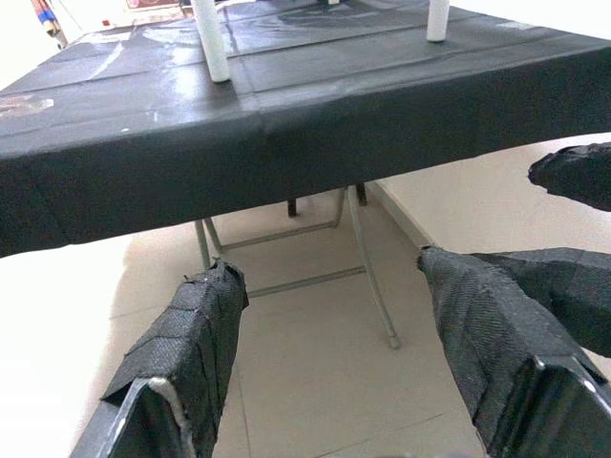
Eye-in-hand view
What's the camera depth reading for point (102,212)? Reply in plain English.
The z-distance from the camera to point (102,212) is 429 mm.
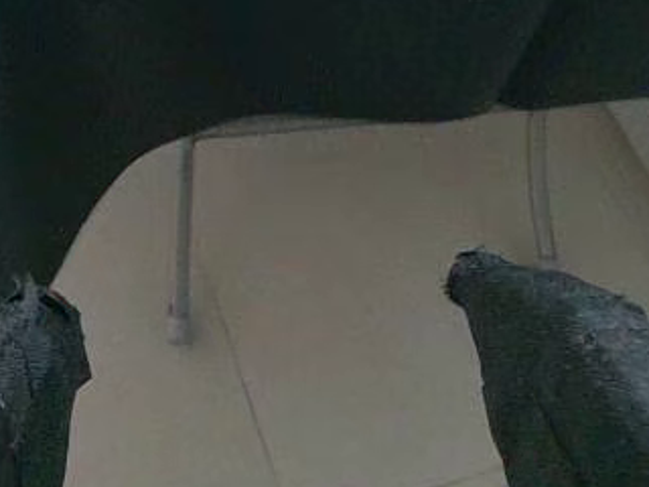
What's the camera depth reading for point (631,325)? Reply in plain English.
The z-distance from the camera to point (631,325) is 82 mm.
